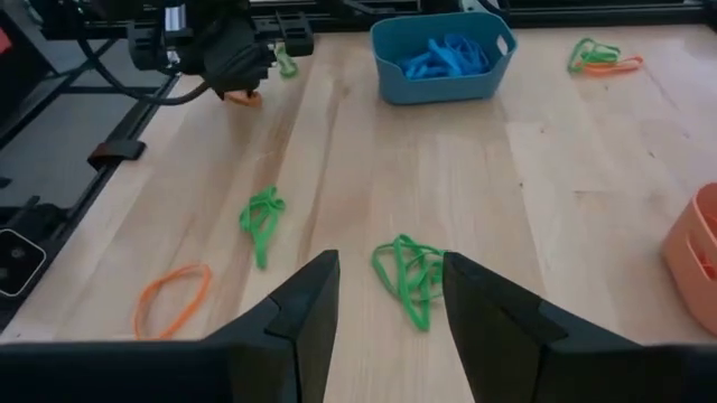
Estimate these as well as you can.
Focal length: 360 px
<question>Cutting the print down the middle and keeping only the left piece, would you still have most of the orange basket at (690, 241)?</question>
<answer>no</answer>
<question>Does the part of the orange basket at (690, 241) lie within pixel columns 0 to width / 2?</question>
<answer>no</answer>
